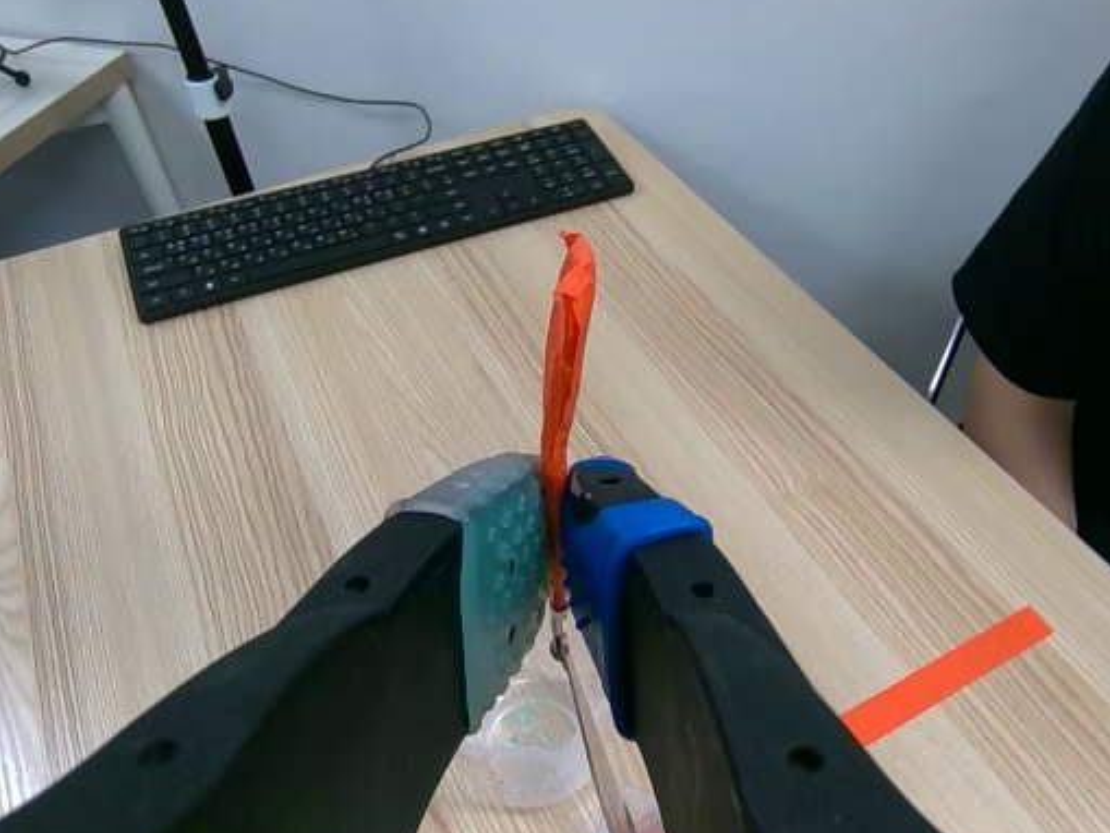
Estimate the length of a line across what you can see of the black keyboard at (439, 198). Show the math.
Real size ≈ 41.6 cm
Edge pixels: (130, 276), (610, 156)
Size in the image = √((610 − 130)² + (276 − 156)²) = 495 px
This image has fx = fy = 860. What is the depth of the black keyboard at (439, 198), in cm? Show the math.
Distance = focal length × real size / size in the image = 860 × 41.6 / 495 = 72.3 cm
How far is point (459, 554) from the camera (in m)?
0.101
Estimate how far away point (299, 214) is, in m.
0.719
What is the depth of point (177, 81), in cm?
96.2
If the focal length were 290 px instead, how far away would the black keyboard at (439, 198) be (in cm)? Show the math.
Distance = focal length × real size / size in the image = 290 × 41.6 / 495 = 24.4 cm
